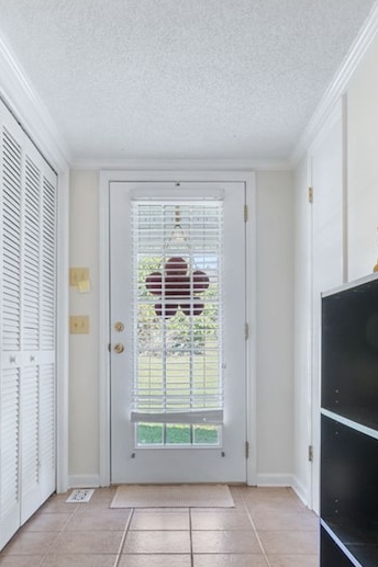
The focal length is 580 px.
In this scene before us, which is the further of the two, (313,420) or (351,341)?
(313,420)

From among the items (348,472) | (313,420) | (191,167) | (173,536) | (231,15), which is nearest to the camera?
(348,472)

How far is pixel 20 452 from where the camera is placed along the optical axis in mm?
2863

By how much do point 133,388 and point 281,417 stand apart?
1009 mm

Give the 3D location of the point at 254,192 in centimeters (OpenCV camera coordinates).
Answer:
(44, -61, 398)

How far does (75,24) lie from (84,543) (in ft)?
7.43

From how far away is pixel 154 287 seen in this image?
385 centimetres

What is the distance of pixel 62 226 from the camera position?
3829mm

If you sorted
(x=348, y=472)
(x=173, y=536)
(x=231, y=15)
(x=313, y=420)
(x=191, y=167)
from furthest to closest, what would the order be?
(x=191, y=167) > (x=313, y=420) > (x=173, y=536) > (x=231, y=15) > (x=348, y=472)

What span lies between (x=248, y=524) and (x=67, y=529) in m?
0.93

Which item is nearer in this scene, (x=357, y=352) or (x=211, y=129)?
(x=357, y=352)

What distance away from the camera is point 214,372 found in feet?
12.6

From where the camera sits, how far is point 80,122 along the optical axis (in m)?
3.32

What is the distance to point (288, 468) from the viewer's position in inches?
151

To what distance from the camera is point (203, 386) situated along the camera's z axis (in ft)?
12.5

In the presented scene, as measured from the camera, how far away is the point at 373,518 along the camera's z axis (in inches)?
64.8

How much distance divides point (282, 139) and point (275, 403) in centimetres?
170

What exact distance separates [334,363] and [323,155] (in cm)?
171

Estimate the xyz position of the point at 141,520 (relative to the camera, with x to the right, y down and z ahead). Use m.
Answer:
(-0.26, 1.27, 3.03)

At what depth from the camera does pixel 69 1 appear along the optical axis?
218 centimetres

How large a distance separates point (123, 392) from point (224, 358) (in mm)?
707

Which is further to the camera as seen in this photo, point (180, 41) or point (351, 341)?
point (180, 41)

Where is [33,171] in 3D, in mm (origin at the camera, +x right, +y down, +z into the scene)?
(-855, -611, 3230)
